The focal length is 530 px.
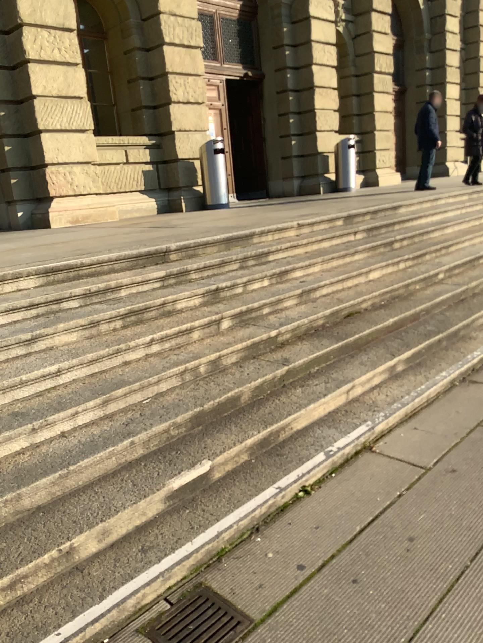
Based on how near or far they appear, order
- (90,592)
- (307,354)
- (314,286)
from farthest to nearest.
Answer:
(314,286) > (307,354) > (90,592)

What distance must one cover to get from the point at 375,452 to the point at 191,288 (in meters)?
1.94

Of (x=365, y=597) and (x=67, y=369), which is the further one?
(x=67, y=369)

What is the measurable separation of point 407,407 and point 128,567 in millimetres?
2007

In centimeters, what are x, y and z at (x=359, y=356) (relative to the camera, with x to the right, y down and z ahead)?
(87, 31, 386)

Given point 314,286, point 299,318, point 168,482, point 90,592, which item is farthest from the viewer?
point 314,286

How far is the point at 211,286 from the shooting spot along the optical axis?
4.35m

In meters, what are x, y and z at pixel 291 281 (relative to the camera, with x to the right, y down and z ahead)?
(0.47, -0.30, 4.79)

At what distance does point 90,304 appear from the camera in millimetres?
3682

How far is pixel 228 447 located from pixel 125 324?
1.23 m

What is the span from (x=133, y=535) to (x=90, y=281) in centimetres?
217

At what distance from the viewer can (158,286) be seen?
415cm

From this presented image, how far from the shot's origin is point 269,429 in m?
2.97

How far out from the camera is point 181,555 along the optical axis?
2.17m

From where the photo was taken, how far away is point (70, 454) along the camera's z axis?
255cm

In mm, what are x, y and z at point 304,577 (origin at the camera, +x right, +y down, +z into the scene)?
(258, 1062, 2135)

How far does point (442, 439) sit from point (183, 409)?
1536 millimetres

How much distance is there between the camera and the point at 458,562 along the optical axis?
7.00 feet

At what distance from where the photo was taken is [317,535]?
2.38 meters

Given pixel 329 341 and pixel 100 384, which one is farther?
pixel 329 341

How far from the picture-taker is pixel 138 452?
2.67m

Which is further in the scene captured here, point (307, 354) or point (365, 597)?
point (307, 354)

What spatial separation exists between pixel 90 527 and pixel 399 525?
53.6 inches
